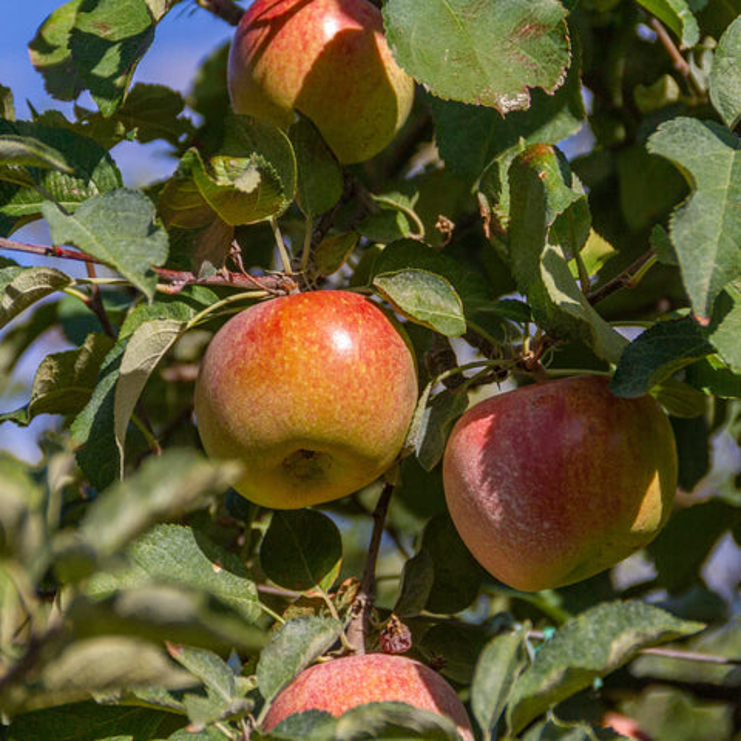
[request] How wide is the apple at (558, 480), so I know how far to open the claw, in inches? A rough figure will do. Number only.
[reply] 3
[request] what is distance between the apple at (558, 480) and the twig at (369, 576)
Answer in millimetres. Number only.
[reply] 100
